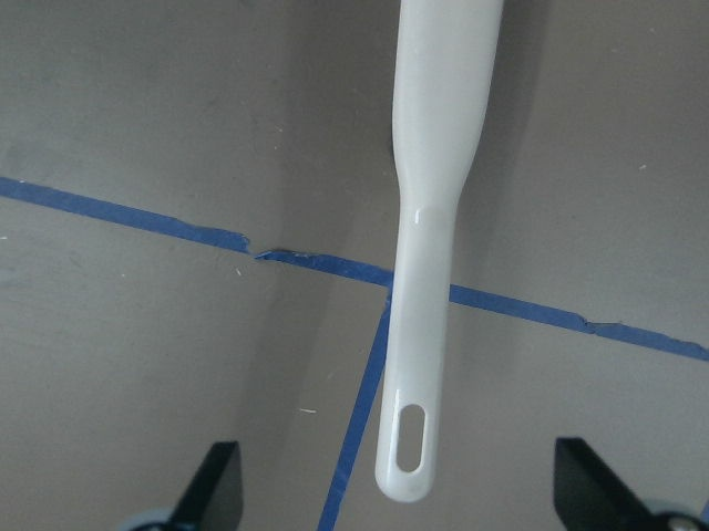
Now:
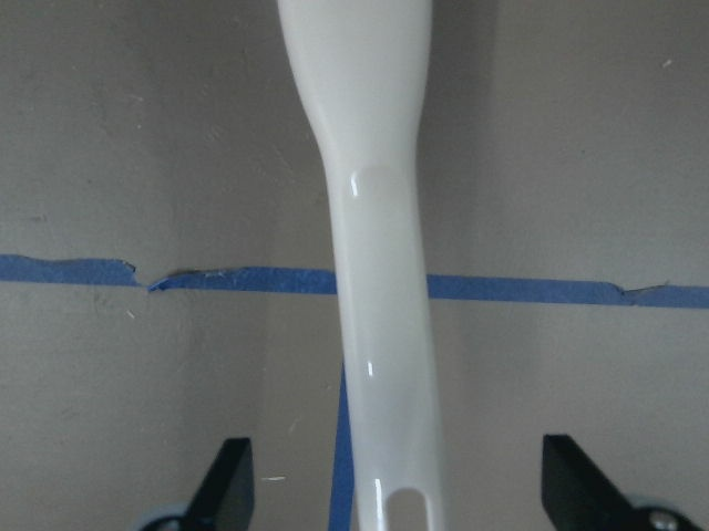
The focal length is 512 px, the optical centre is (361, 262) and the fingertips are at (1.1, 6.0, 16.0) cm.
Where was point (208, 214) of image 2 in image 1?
[307, 213]
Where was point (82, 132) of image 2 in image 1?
[237, 145]
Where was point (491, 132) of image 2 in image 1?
[510, 192]
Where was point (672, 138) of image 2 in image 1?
[639, 220]
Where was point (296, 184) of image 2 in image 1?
[370, 204]
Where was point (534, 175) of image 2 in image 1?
[535, 227]
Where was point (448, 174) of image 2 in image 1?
[475, 216]
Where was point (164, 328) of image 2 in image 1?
[258, 286]
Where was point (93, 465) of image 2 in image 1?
[185, 375]
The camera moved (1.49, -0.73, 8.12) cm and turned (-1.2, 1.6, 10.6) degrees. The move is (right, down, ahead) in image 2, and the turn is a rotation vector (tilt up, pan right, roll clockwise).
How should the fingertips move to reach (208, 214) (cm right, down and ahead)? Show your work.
Same point in image 1: (307, 213)
Lens distortion: small
With the camera's turn undone = (307, 213) rotated by (1.2, -1.6, -10.6) degrees = (283, 214)
Shift in x = 283 - 208 = 75 px
Pixels from centre = 283 - 361 = -78 px
Depth = (focal length * move right - pixels from centre * move ahead) / shift = (512 * 1.49 - (-78) * 8.12) / 75 = (762.88 - (-633.36)) / 75 = 1396.24 / 75 = 18.6 cm
Right of the camera = (x - centre x) * depth / focal length = (208 - 361) * 18.6 / 512 = -5.6 cm
Down from the camera = (y - centre y) * depth / focal length = (214 - 262) * 18.6 / 512 = -1.7 cm
From the fingertips = (right, down, depth) - fingertips = (-5.6, -1.7, 18.6) - (1.1, 6.0, 16.0) = (-6.7, -7.7, 2.6) cm
Between the fingers? no
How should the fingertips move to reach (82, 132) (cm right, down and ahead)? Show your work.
Same point in image 1: (237, 145)
Lens distortion: small
With the camera's turn undone = (237, 145) rotated by (1.2, -1.6, -10.6) degrees = (201, 159)
Shift in x = 201 - 82 = 119 px
Pixels from centre = 201 - 361 = -160 px
Depth = (focal length * move right - pixels from centre * move ahead) / shift = (512 * 1.49 - (-160) * 8.12) / 119 = (762.88 - (-1299.2)) / 119 = 2062.08 / 119 = 17.3 cm
Right of the camera = (x - centre x) * depth / focal length = (82 - 361) * 17.3 / 512 = -9.4 cm
Down from the camera = (y - centre y) * depth / focal length = (132 - 262) * 17.3 / 512 = -4.4 cm
From the fingertips = (right, down, depth) - fingertips = (-9.4, -4.4, 17.3) - (1.1, 6.0, 16.0) = (-10.5, -10.4, 1.3) cm
Between the fingers? no
